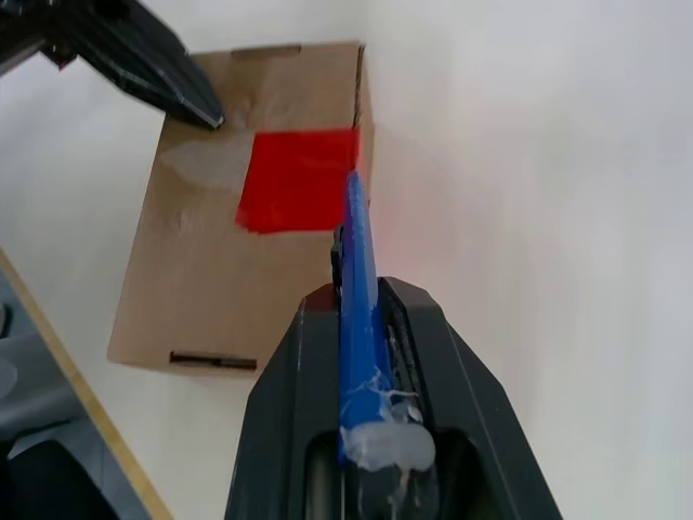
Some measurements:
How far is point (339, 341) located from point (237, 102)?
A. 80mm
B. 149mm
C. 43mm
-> B. 149mm
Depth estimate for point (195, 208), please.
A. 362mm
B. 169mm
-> B. 169mm
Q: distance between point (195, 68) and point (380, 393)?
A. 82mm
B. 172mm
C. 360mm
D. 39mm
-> B. 172mm
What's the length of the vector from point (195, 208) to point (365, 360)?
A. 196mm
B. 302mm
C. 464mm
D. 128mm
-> D. 128mm
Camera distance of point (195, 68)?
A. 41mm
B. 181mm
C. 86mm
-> B. 181mm
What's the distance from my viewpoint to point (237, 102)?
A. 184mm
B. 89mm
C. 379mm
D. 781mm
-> A. 184mm
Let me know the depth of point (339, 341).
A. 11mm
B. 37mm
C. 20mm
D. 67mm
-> D. 67mm
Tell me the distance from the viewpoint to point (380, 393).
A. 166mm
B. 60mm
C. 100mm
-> B. 60mm
